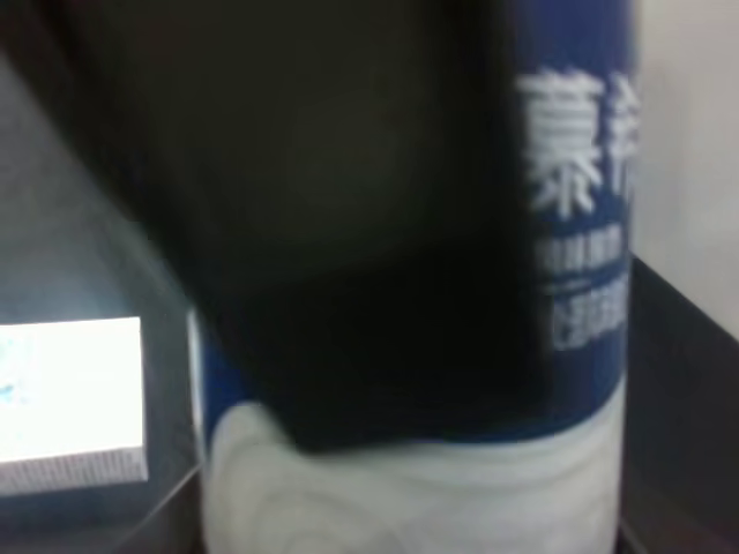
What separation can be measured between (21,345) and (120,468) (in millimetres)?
73

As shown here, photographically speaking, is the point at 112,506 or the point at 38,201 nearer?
the point at 112,506

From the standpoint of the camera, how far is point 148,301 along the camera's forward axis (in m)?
0.404

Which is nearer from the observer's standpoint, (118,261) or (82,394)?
(82,394)

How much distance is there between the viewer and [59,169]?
0.441 meters

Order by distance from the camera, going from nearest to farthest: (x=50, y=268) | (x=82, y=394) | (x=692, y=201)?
(x=82, y=394) → (x=50, y=268) → (x=692, y=201)

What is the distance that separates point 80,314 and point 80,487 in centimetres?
9.8

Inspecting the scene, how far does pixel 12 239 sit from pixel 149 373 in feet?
0.374

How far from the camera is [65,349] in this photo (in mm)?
333

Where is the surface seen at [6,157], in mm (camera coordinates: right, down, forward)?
(-223, -74, 433)

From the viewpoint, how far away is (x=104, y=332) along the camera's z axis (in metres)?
0.344

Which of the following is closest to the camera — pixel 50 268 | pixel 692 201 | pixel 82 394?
pixel 82 394

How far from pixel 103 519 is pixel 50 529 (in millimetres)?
22

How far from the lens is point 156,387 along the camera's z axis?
0.375 metres

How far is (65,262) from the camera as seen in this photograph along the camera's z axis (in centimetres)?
40.4

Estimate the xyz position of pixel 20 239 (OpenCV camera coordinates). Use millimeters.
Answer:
(-200, -22, 403)

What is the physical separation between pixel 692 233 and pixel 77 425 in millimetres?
411

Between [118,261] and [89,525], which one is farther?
[118,261]

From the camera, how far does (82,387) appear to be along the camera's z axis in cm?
32.2

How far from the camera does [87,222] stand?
16.70 inches

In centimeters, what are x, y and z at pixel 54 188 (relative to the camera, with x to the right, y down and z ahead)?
(-19.3, -5.4, 43.1)

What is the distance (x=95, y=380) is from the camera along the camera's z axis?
0.326 meters

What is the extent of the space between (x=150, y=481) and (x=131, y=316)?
0.317 feet
